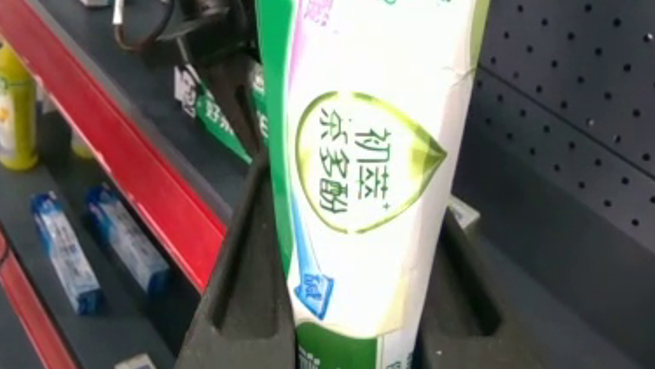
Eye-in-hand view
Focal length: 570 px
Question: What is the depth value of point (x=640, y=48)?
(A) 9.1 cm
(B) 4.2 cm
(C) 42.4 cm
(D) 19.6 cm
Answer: (C)

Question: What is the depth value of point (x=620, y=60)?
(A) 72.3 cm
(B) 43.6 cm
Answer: (B)

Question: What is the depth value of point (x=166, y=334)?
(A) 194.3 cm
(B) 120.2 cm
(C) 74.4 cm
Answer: (C)

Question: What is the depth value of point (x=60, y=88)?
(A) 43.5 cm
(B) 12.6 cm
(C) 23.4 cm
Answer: (A)

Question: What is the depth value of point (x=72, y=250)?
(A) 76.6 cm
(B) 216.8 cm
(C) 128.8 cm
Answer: (A)

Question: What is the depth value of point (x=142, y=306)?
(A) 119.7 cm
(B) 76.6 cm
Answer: (B)

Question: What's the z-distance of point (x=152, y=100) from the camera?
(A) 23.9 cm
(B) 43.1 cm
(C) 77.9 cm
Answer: (B)

